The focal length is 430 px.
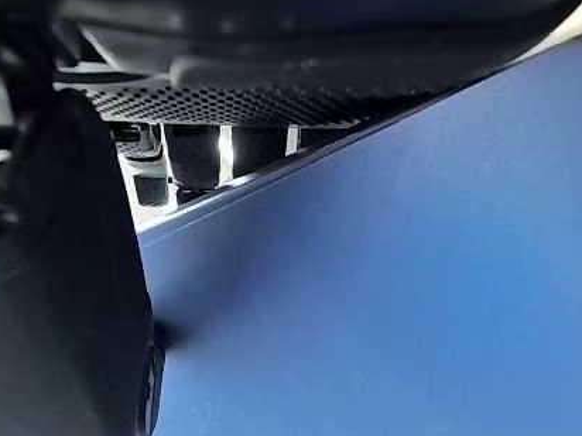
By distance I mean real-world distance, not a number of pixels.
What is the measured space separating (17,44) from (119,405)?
5.0 cm

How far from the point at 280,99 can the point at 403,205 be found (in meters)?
0.029

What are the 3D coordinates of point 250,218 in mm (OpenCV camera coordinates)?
(-8, 0, 86)

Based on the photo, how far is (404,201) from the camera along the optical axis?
0.256 feet

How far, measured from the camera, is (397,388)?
0.262ft

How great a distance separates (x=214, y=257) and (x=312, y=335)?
0.085 feet

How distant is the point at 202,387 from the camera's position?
0.090 m

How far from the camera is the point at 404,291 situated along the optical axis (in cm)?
7.8

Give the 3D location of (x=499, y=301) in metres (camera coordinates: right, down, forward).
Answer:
(0.035, 0.014, 0.076)

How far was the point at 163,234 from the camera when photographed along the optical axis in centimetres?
9.1

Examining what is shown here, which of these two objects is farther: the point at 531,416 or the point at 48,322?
the point at 531,416

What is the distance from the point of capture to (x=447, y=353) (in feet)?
0.256

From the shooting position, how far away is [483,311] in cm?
7.7

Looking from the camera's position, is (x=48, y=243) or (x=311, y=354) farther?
(x=311, y=354)

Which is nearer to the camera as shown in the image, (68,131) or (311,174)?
(68,131)

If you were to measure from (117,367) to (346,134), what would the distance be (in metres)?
0.057

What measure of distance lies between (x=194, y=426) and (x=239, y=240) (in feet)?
0.154

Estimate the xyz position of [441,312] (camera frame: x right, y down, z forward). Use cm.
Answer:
(2.7, 1.7, 7.8)

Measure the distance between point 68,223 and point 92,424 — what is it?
1.28 inches

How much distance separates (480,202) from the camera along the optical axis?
76mm

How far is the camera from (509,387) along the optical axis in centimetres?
7.7
